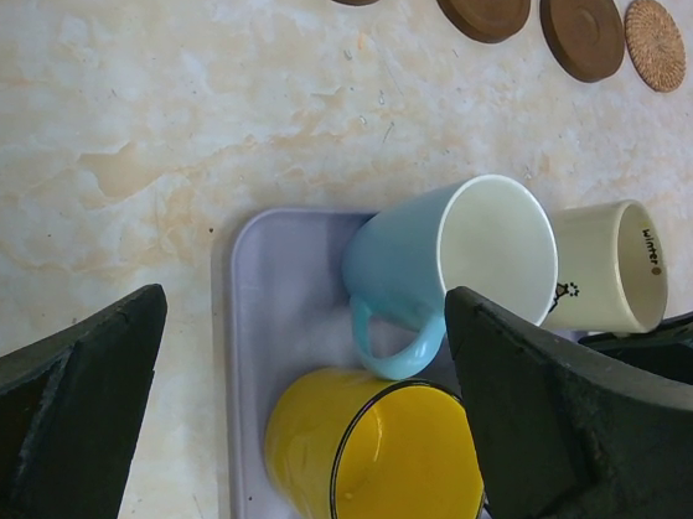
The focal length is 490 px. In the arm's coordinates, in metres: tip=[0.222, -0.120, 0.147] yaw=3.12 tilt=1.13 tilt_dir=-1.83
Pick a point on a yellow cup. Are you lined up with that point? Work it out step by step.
Yellow cup: pixel (377, 460)
Going straight down, the gripper lands at: (201, 316)
Offset right in the image ≈ 0.104 m
Offset up in the image ≈ -0.082 m
Image right, in the arm's axes = (cos(yaw), sin(yaw)) = (cos(3.12), sin(3.12)) = (-1.000, 0.022)
Image up, in the arm's axes = (-sin(yaw), cos(yaw)) = (-0.022, -1.000)
Move = offset right · image right + offset up · image up = 0.104 · (-1.000, 0.022) + (-0.082) · (-0.022, -1.000) = (-0.102, 0.084) m
New position = tip + move = (0.222, -0.120) + (-0.102, 0.084) = (0.120, -0.036) m
Length of the move = √((-0.102)² + 0.084²) = 0.132 m
Lined up (within 0.02 m)? 0.132 ≥ 0.02, so no
